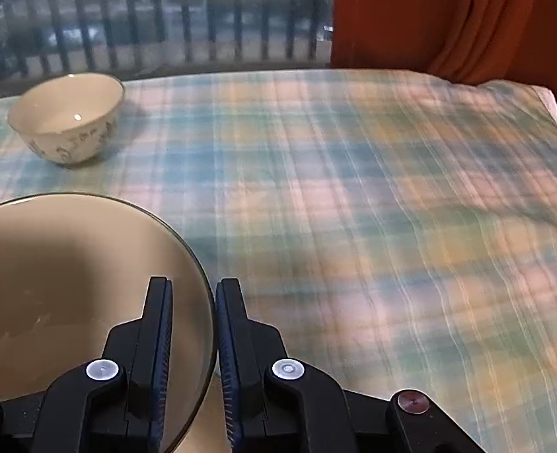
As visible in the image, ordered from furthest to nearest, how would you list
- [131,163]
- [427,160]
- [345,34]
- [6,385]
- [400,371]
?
1. [345,34]
2. [427,160]
3. [131,163]
4. [400,371]
5. [6,385]

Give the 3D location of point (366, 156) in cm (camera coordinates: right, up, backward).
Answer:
(9.7, 7.3, -43.1)

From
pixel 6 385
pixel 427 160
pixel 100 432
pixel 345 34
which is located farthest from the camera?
pixel 345 34

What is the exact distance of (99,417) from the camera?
0.065 meters

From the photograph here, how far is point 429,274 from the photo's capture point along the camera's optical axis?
0.328 meters

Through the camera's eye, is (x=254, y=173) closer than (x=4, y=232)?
No

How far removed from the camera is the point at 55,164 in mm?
384

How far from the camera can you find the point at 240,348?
0.088 metres

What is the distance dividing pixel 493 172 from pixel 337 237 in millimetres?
235

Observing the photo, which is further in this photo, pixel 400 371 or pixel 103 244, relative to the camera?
pixel 400 371

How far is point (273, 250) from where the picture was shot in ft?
1.096

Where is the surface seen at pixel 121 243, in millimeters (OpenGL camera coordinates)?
(-55, -6, -137)

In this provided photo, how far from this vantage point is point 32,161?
1.258 feet

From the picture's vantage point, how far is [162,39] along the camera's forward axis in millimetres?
634

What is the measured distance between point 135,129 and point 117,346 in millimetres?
398

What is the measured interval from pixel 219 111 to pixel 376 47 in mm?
262

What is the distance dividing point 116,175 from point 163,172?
4.8 centimetres

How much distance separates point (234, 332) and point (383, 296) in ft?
0.783

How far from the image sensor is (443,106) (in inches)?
20.55

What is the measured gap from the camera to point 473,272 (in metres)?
0.333

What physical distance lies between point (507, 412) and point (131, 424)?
0.289m

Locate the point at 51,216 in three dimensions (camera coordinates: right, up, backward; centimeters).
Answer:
(-8.4, 0.3, -13.5)

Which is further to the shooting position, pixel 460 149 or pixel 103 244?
pixel 460 149
